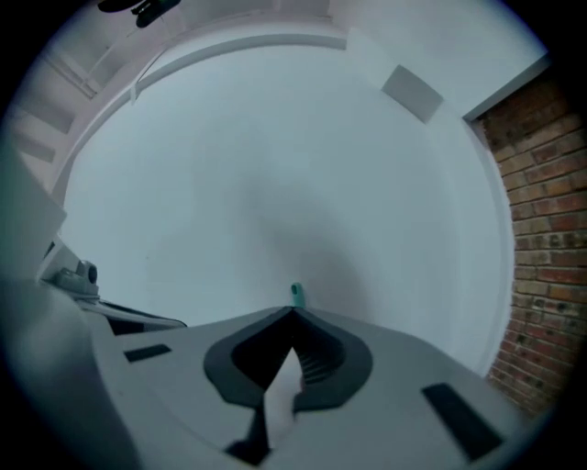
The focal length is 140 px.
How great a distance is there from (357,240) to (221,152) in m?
0.391

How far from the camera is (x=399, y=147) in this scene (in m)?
0.333

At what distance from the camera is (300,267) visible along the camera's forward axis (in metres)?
0.286

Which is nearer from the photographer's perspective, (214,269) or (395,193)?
(214,269)

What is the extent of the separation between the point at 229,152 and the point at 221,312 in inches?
14.90

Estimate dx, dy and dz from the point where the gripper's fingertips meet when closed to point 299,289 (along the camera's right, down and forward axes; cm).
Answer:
(1.7, 5.5, 16.5)

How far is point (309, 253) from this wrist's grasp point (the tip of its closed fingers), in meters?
0.188

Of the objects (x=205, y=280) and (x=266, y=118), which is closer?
(x=205, y=280)

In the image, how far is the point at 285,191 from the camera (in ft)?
0.973

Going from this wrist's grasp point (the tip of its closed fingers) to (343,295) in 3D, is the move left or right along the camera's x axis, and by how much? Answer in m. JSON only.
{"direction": "right", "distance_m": 0.116}

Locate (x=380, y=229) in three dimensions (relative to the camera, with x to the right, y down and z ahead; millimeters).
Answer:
(208, -18, 305)

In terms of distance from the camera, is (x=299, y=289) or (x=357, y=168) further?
(x=357, y=168)

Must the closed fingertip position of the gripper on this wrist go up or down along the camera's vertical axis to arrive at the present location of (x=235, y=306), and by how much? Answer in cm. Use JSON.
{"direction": "down", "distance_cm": 9.9}

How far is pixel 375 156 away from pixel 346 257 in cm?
29.2

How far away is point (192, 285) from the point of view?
26.7 cm

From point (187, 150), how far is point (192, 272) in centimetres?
32.4

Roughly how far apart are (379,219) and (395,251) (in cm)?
9.3

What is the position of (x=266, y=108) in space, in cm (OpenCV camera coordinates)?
(-8.1, -36.8, 31.3)

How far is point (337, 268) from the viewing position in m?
0.291

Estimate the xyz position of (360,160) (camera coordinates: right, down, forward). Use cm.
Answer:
(17.4, -20.0, 31.7)

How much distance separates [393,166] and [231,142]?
17.67 inches

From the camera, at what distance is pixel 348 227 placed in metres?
0.300

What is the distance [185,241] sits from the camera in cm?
27.3

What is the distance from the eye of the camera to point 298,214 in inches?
11.60

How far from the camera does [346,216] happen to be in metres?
0.301
